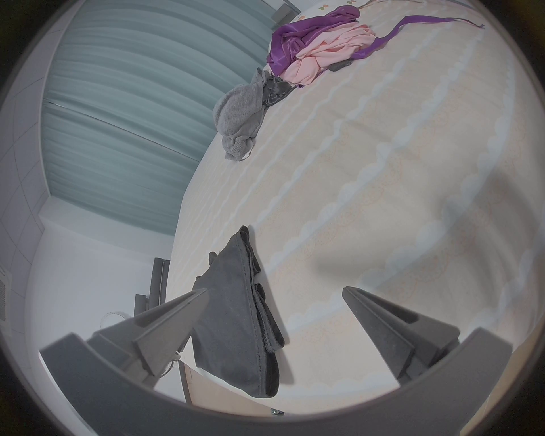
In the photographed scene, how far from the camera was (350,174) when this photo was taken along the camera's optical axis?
0.446ft

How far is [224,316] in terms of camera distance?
0.677 feet

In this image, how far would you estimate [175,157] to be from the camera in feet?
4.630

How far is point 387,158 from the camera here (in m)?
0.108

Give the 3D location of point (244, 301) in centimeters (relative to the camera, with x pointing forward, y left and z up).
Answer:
(18.3, 3.8, -11.3)

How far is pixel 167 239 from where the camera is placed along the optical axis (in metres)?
2.301

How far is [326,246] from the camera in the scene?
0.449ft

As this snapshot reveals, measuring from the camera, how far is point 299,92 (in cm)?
26.4

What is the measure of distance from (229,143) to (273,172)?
18.0 centimetres

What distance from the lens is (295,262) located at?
0.522ft

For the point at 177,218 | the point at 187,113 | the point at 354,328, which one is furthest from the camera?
the point at 177,218

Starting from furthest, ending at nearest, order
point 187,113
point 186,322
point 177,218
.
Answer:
1. point 177,218
2. point 187,113
3. point 186,322

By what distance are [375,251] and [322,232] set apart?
0.055 meters

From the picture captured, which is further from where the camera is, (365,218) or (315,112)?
(315,112)

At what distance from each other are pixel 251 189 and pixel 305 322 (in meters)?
0.236

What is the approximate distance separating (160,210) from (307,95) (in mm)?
2446

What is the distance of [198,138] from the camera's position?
52.38 inches

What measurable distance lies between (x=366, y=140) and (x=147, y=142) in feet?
6.260

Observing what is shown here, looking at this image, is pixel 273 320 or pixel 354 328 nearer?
pixel 354 328

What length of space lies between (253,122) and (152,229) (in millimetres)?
2759

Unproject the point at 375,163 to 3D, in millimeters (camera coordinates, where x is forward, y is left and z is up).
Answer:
(117, -98, 52)

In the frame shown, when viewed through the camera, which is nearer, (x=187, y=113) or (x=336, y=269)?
(x=336, y=269)

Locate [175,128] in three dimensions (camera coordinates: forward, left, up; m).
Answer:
(1.176, 0.977, 0.901)
